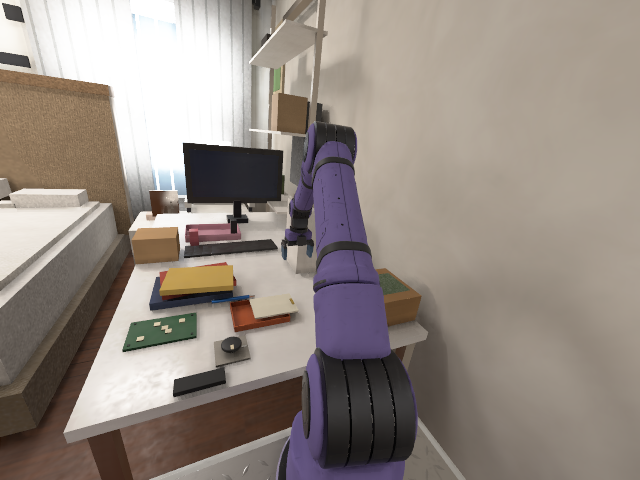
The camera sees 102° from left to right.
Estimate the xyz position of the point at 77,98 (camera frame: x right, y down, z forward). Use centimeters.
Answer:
(-212.2, -123.8, 227.5)

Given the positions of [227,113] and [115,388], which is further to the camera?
[227,113]

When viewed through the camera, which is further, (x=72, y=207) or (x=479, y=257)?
(x=72, y=207)

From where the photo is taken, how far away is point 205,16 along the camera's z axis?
286.2 cm

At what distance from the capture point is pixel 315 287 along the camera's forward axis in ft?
1.26

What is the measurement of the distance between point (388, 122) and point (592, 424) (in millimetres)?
1385

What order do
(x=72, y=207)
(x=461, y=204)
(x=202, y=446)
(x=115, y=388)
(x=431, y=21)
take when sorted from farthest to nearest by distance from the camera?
(x=72, y=207) > (x=202, y=446) > (x=431, y=21) > (x=461, y=204) > (x=115, y=388)

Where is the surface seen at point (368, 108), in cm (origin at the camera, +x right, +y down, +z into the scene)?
(29.0, -78.7, 155.5)

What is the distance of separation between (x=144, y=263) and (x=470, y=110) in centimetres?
167.1

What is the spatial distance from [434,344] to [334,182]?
42.34 inches

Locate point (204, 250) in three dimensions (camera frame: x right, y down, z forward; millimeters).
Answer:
(-702, 64, 1580)

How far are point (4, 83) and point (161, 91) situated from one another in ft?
4.11

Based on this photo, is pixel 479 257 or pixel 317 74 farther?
pixel 317 74

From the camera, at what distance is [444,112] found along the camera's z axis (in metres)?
1.08

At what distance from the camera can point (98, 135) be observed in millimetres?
2421

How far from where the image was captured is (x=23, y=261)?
1.43m

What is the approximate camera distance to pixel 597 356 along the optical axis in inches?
27.50

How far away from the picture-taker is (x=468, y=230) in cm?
101.6

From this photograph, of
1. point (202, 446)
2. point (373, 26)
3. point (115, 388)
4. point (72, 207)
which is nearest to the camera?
point (115, 388)

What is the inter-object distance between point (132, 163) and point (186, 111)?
893 millimetres

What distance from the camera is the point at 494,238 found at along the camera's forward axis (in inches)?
36.50

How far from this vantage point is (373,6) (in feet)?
4.78

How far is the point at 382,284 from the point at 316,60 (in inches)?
56.82
